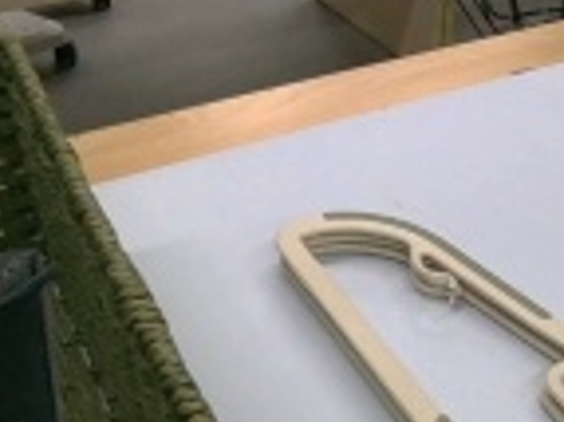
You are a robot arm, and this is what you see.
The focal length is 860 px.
the depth at the spot at pixel 364,179? (Unit: inches) 19.0 in
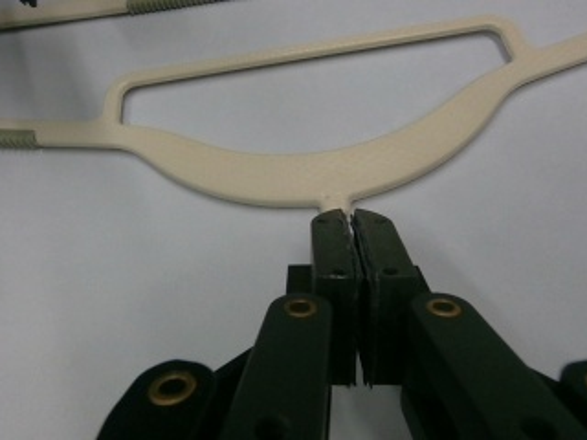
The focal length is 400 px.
the depth at the spot at pixel 483,292? (Unit: inches) 3.4 in
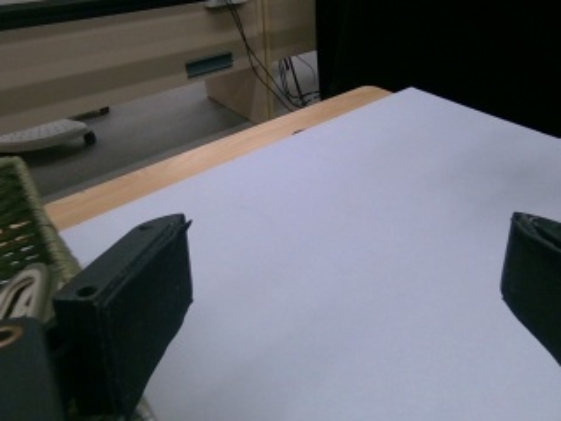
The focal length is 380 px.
the depth at the spot at pixel 258,202? (Unit: inches) 17.5 in
